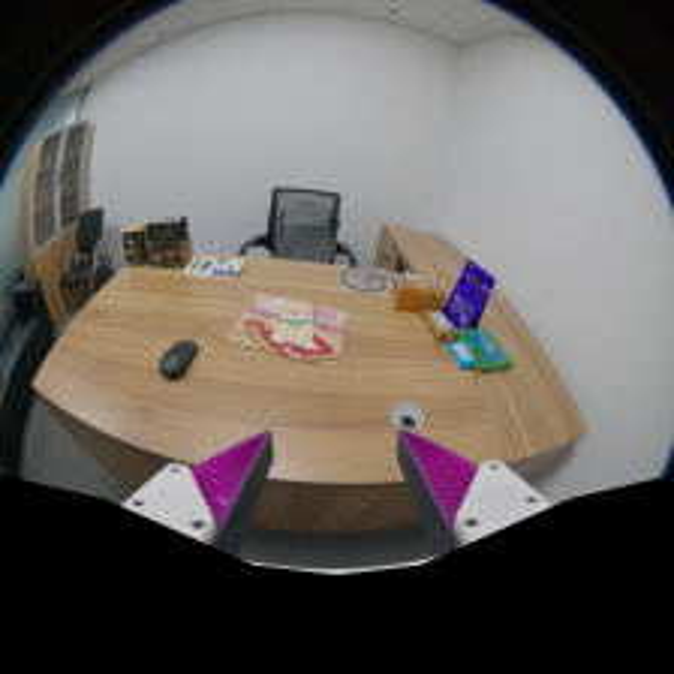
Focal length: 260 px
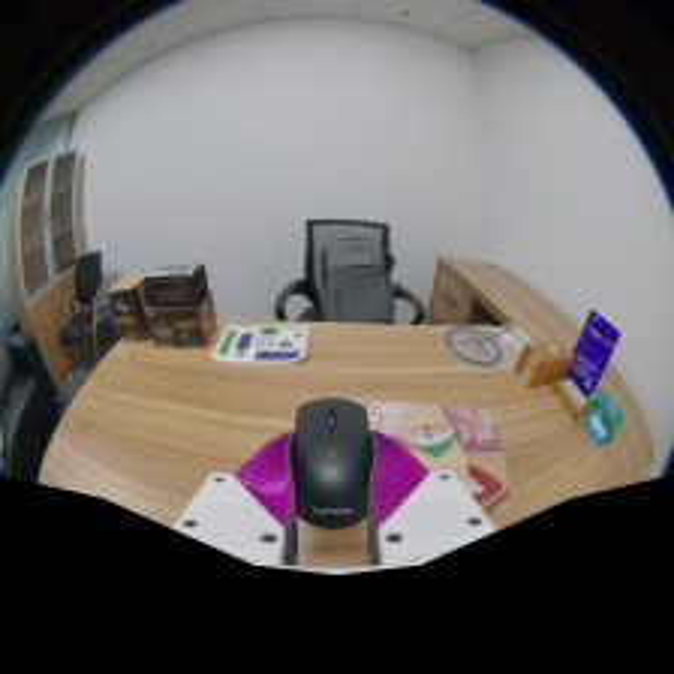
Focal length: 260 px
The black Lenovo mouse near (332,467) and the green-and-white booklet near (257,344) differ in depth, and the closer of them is the black Lenovo mouse.
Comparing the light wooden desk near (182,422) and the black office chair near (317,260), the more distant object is the black office chair.
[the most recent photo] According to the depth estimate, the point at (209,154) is 1209 mm from the camera.
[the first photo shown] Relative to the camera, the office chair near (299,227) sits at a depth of 1371 mm.
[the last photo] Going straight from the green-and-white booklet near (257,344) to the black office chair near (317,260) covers 780 mm.
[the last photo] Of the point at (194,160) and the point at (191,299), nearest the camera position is the point at (191,299).
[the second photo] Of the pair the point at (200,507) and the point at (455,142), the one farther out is the point at (455,142).
